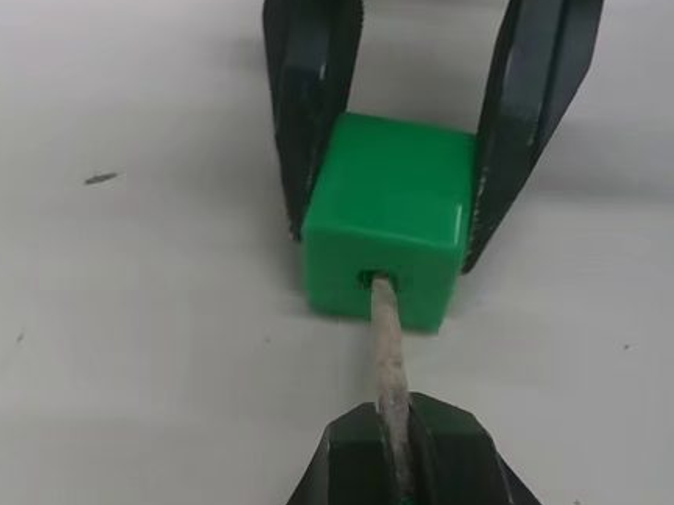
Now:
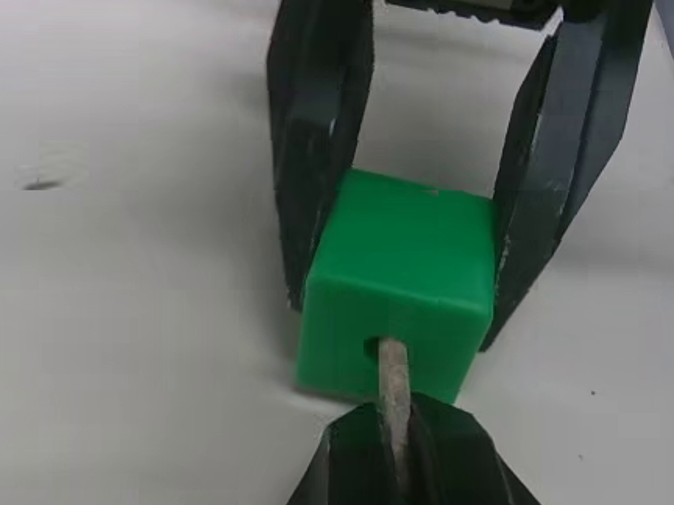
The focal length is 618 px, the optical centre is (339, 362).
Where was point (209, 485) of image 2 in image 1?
[238, 394]
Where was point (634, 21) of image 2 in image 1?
out of view
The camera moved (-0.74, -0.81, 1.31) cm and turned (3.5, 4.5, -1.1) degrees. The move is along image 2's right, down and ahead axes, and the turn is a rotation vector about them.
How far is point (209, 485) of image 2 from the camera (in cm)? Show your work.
Match in image 1: (238, 394)
Lens distortion: small
With the camera's turn undone = (238, 394) rotated by (-3.5, -4.5, 1.1) degrees = (186, 430)
Disparity in y = 430 − 485 = -55 px
Pixels from centre = 430 − 362 = 68 px
Depth = (focal length × move down − pixels from centre × move ahead) / disparity = (618 × (-0.81) − 68 × 1.31) / (-55) = (-500.58 − 89.08) / (-55) = -589.66 / (-55) = 10.7 cm
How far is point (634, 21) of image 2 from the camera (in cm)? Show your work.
Match in image 1: out of view, so can't triangulate
Estimated depth ≈ 9.7 cm
